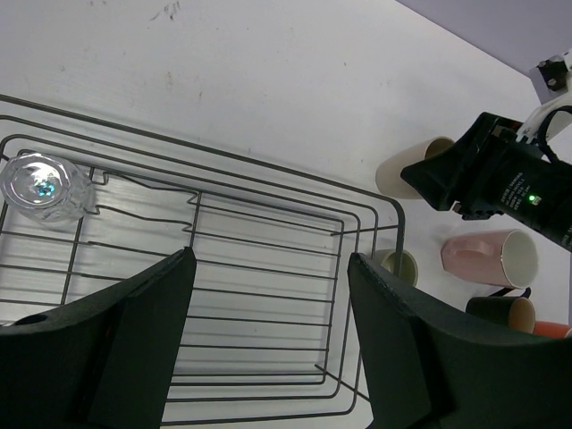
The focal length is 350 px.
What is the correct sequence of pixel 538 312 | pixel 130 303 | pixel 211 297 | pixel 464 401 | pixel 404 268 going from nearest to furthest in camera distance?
pixel 464 401, pixel 130 303, pixel 211 297, pixel 404 268, pixel 538 312

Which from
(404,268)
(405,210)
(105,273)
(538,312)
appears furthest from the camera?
(538,312)

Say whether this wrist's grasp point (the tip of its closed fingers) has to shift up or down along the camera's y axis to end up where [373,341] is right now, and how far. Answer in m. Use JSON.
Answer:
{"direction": "down", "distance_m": 0.022}

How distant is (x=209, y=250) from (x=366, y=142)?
27.9 centimetres

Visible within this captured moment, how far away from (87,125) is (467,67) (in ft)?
2.053

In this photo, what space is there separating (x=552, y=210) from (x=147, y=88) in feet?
1.348

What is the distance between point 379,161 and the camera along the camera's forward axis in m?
0.526

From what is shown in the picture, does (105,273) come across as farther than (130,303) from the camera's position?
Yes

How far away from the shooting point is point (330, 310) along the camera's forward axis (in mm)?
473

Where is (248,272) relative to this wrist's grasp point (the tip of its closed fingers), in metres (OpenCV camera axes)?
(-0.039, 0.050, 0.278)

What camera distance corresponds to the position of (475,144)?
0.317 metres

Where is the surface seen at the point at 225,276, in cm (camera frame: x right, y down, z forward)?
(-7.0, 7.1, 41.6)

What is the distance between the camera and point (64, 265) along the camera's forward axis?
1.138 ft

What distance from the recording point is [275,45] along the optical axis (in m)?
0.464

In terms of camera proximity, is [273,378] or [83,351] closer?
[83,351]

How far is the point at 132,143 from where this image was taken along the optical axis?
381 mm

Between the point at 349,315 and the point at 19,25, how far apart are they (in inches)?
19.21

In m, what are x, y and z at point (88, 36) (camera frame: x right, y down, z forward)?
(-0.210, -0.192, 0.368)

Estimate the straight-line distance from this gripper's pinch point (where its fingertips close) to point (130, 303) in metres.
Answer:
0.069

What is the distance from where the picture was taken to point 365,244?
505 millimetres

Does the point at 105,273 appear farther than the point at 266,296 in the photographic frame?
No

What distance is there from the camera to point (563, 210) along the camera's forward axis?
271 mm

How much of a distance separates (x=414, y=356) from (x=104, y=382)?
0.069 meters

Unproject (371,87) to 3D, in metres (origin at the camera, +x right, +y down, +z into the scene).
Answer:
(0.131, -0.197, 0.528)

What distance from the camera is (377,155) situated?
525 mm

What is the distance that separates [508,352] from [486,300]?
60.5 centimetres

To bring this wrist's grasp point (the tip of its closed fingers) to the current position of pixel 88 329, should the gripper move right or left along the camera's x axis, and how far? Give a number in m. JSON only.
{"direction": "left", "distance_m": 0.034}
